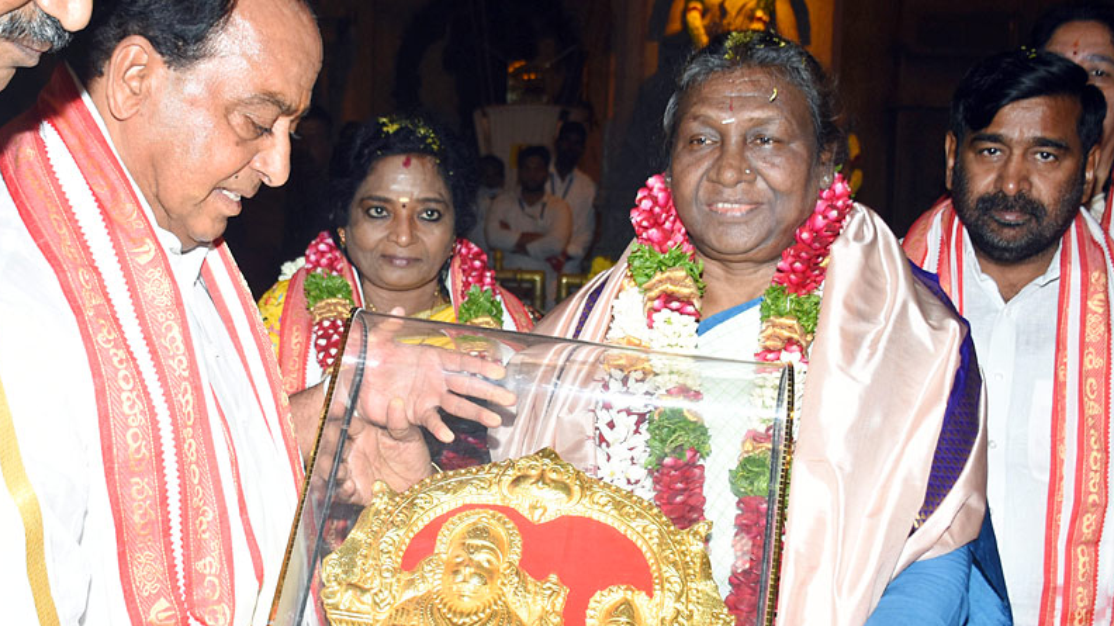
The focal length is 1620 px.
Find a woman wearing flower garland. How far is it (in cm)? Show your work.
Location: (387, 246)
Opposite edges: (283, 386), (464, 149)
Span in the image = √((464 - 283)² + (386 - 149)²) = 298 px
True span ≈ 40.8 cm
Depth = focal length · true span / span in the image = 1620 · 40.8 / 298 = 221.8 cm
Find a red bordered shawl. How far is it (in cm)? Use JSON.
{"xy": [151, 432], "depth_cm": 116.4}
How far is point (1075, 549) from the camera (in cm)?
184.5
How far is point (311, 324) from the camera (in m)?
2.219
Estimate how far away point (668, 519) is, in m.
1.147
